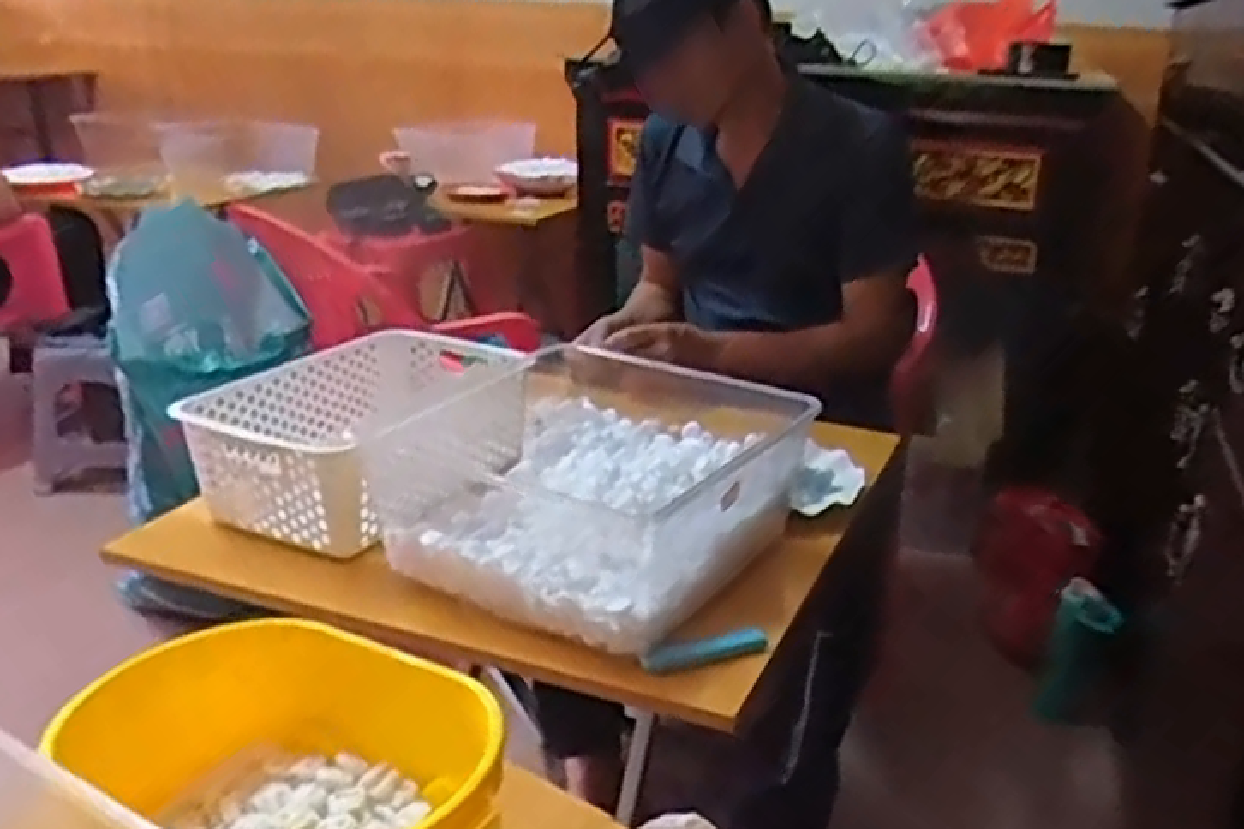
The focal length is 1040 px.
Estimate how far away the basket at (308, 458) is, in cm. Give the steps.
Endpoints: (194, 470), (526, 354)
Physical span ~ 35.5 cm
Apparent span = sqrt((526 - 194)**2 + (470 - 354)**2) = 352 px
Distance = focal length * physical span / apparent span = 1040 * 35.5 / 352 = 104.9 cm
